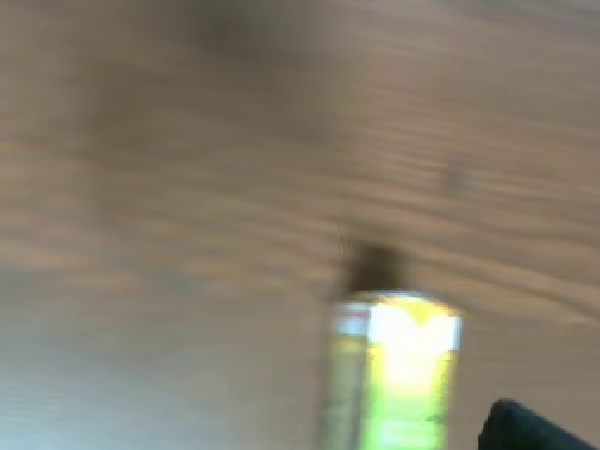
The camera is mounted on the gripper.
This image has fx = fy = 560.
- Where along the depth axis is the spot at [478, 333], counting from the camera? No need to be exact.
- 35cm
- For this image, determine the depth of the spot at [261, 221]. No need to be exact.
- 31cm
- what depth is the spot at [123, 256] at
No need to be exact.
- 28cm
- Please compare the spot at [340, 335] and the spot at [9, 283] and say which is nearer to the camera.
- The spot at [9, 283]
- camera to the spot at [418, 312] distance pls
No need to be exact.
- 27cm
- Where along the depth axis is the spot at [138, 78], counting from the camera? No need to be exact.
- 30cm
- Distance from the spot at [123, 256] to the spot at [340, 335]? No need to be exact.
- 13cm
